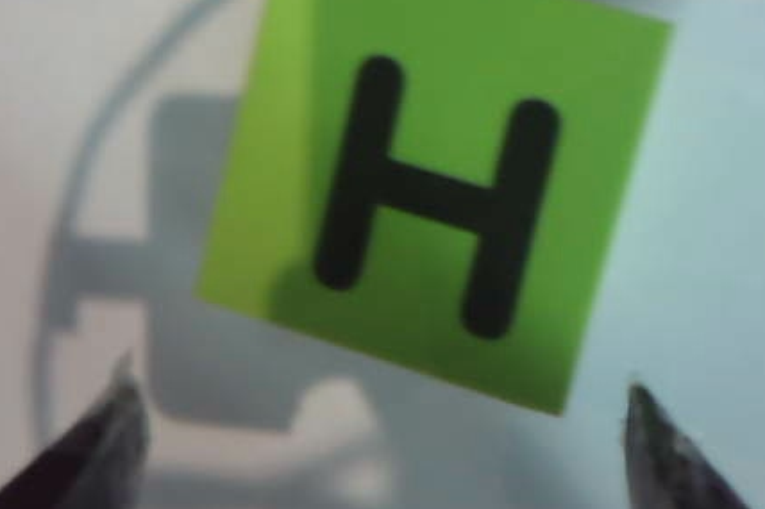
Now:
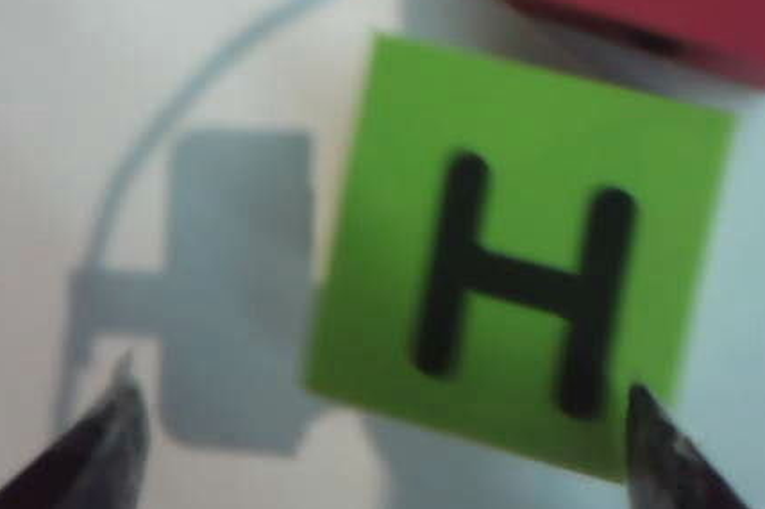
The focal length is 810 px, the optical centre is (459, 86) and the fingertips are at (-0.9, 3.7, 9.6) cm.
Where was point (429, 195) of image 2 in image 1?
[340, 103]
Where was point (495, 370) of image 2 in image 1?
[410, 288]
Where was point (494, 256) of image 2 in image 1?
[406, 167]
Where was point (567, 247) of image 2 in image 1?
[484, 161]
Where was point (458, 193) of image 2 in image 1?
[369, 101]
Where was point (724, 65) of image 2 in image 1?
out of view
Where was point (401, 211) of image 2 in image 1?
[309, 120]
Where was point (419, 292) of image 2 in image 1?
[325, 204]
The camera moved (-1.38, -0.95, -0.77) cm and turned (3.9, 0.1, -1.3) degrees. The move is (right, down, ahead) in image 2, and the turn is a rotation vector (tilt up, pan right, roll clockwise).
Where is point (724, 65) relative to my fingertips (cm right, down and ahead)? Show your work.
Same point in image 1: out of view, so can't triangulate
Depth ≈ 12.9 cm
Right of the camera = (x − centre x) × depth ÷ focal length = (724 − 459) × 12.9 ÷ 810 = 4.2 cm
Down from the camera = (y − centre y) × depth ÷ focal length = (65 − 86) × 12.9 ÷ 810 = -0.3 cm
From the fingertips = (right, down, depth) − fingertips = (4.2, -0.3, 12.9) − (-0.9, 3.7, 9.6) = (5.1, -4.0, 3.3) cm
Is that point where the fingertips would close? no
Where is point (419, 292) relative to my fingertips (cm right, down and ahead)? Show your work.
Same point in image 1: (325, 204)
Lens distortion: small
Corrected for the turn = (325, 204) rotated by (-3.9, -0.1, 1.3) degrees = (319, 258)
Shift in x = 319 − 419 = -100 px
Pixels from centre = 319 − 459 = -140 px
Depth = (focal length × move right − pixels from centre × move ahead) ÷ shift = (810 × (-1.38) − (-140) × (-0.77)) ÷ (-100) = (-1117.8 − 107.8) ÷ (-100) = -1225.6 ÷ (-100) = 12.3 cm
Right of the camera = (x − centre x) × depth ÷ focal length = (419 − 459) × 12.3 ÷ 810 = -0.6 cm
Down from the camera = (y − centre y) × depth ÷ focal length = (292 − 86) × 12.3 ÷ 810 = 3.1 cm
From the fingertips = (right, down, depth) − fingertips = (-0.6, 3.1, 12.3) − (-0.9, 3.7, 9.6) = (0.3, -0.6, 2.7) cm
Is that point where the fingertips would close? no
